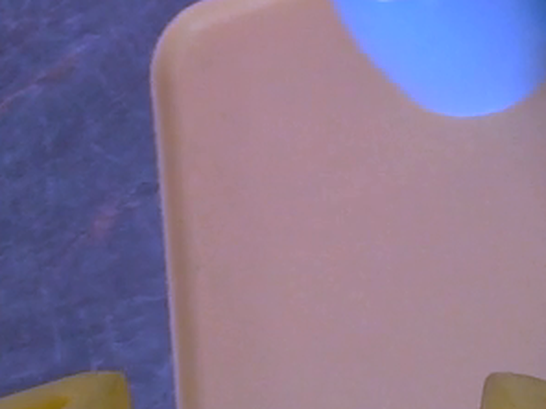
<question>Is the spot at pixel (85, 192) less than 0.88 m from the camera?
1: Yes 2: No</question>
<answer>1</answer>
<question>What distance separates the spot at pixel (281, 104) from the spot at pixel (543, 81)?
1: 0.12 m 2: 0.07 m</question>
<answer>1</answer>
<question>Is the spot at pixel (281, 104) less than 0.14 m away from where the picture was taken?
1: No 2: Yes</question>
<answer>1</answer>
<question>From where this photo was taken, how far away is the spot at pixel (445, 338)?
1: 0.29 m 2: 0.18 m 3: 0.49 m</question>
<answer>1</answer>
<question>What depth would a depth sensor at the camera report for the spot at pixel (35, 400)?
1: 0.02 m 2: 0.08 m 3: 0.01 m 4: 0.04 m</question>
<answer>2</answer>
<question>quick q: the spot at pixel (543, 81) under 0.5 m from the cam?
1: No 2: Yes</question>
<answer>2</answer>
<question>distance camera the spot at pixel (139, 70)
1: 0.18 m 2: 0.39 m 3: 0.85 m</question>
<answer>2</answer>
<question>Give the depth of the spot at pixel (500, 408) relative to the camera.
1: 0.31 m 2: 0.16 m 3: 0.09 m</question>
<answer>3</answer>
